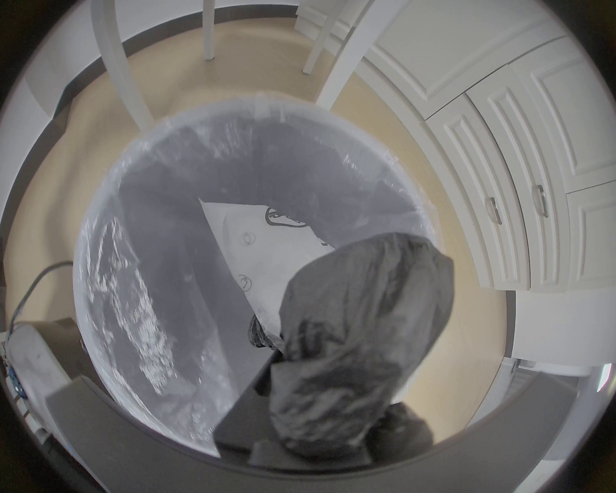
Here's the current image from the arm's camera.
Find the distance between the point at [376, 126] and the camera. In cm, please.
44.3cm

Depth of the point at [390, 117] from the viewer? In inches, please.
19.0in

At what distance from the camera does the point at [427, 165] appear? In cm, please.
51.0cm

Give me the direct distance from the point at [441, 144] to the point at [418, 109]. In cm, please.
15.0cm

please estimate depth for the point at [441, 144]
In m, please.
0.429m

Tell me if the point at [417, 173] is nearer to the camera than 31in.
Yes

